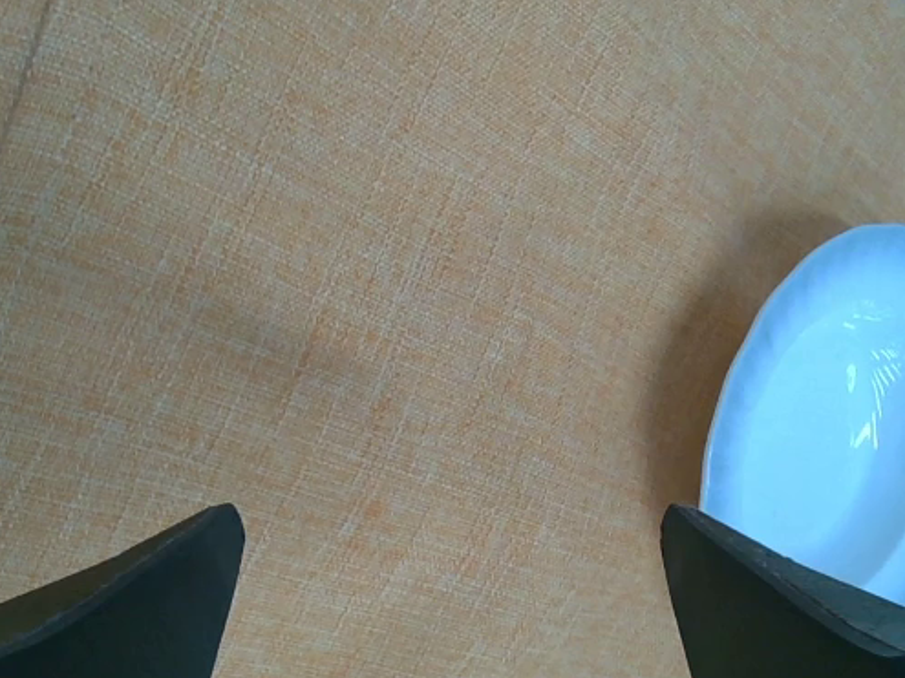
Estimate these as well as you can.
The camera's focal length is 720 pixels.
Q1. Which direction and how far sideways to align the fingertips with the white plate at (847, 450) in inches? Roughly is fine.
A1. 7in to the right

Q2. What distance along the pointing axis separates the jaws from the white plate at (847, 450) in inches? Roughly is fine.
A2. 3in

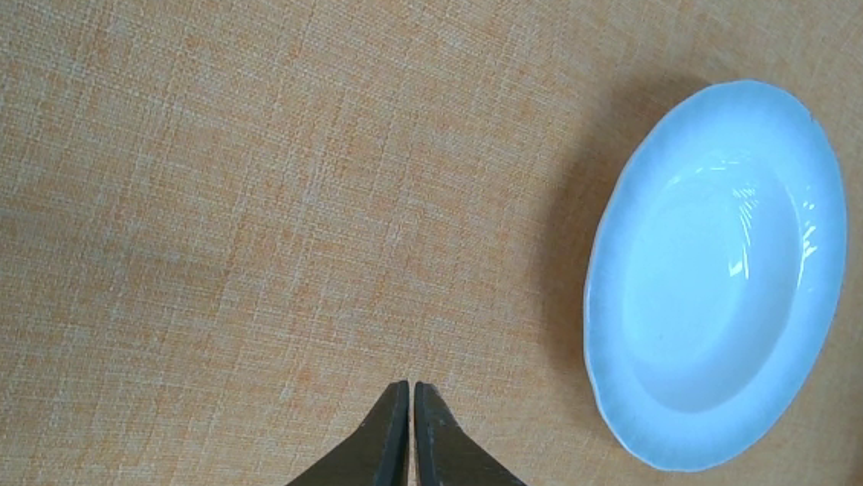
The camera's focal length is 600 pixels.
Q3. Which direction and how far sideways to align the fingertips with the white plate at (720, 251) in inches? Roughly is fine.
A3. 7in to the right

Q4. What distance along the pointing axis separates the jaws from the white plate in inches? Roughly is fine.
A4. 7in

